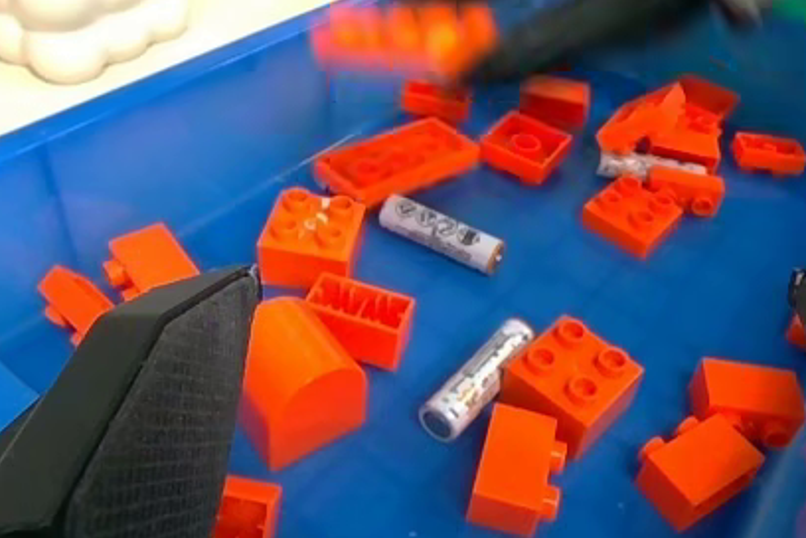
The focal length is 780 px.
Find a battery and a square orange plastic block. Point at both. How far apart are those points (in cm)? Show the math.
Battery: pixel (471, 388), depth ≈ 22.7 cm
Square orange plastic block: pixel (510, 497), depth ≈ 20.3 cm
Offset across the image ≈ 2.6 cm
Depth offset = 22.7 − 20.3 = 2.4 cm
Total distance = √(offset across the image² + depth offset²) = √(2.6² + 2.4²) = 3.5 cm
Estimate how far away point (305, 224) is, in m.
0.267
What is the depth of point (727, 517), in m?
0.219
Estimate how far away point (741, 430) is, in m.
0.231
